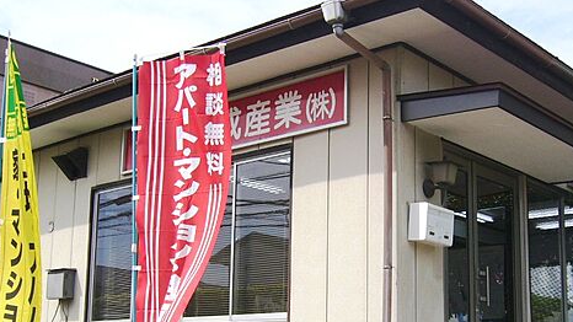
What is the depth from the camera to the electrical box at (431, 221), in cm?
584.8
